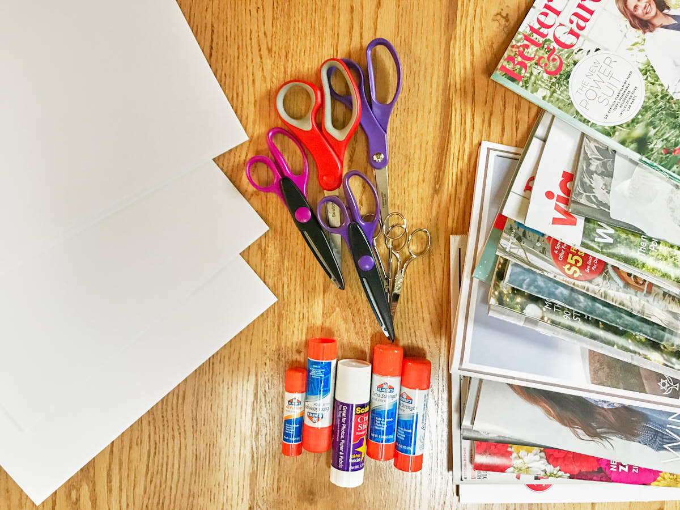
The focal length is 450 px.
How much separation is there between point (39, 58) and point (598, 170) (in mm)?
721

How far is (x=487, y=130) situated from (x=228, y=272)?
419 millimetres

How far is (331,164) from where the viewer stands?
61 cm

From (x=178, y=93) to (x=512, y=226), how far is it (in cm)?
48

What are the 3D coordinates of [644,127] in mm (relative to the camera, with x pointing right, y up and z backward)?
(391, 163, -581)

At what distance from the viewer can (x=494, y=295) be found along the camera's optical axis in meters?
0.59

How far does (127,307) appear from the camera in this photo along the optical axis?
62cm

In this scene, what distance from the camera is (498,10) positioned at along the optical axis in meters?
0.63

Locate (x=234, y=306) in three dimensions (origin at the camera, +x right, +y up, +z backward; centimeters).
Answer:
(-15, -7, -65)

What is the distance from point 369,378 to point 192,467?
0.30 metres

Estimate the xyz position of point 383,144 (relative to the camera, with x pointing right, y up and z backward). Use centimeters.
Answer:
(6, 15, -61)

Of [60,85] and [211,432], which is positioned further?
[211,432]

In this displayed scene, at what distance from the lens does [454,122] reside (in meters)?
0.64

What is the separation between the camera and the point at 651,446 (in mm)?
650

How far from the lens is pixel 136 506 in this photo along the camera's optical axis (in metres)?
0.68

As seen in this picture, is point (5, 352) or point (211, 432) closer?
point (5, 352)

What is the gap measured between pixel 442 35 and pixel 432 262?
0.32m

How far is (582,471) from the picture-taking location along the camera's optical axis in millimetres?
669

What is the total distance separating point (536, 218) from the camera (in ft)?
1.89

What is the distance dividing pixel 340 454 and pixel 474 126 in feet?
1.66
